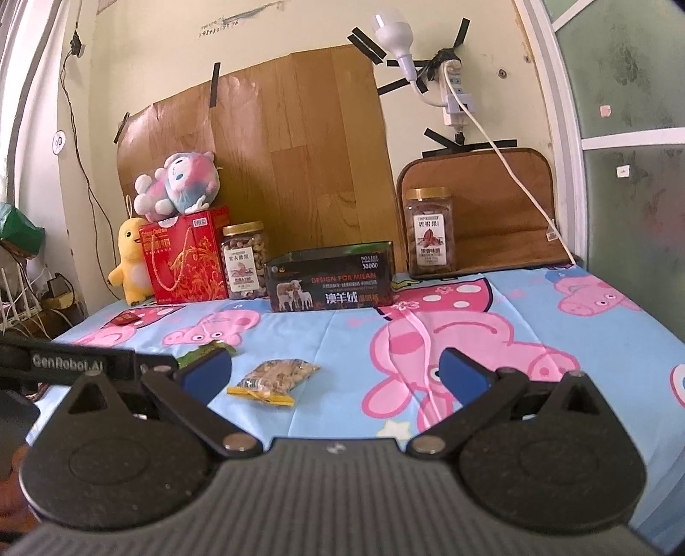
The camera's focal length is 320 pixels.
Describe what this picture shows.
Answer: A black robot gripper faces a cartoon-patterned surface holding snack jars, a box, a small packet, a red gift bag and plush toys, with cardboard taped to the wall behind.
Could you check if point x=366, y=173 is closer to the camera than 40 cm? True or false?
Answer: False
Can you tell how far the spot at x=274, y=378 is from the camera? (in centimetres) Roughly is fine.
Answer: 27 cm
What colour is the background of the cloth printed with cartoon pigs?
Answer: The cloth has a light blue background.
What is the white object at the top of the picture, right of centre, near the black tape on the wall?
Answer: A light bulb
